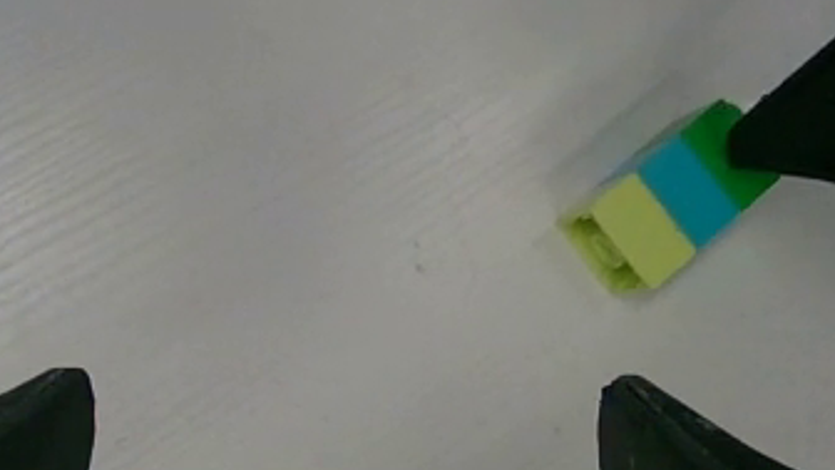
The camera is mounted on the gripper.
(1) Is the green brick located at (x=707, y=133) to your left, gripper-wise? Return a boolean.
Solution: False
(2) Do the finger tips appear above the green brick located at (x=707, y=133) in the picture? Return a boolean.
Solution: False.
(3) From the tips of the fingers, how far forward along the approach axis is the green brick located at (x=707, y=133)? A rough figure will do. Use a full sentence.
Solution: Projected onto the approach axis, the distance from the fingertips to the green brick located at (x=707, y=133) comes to 14 centimeters.
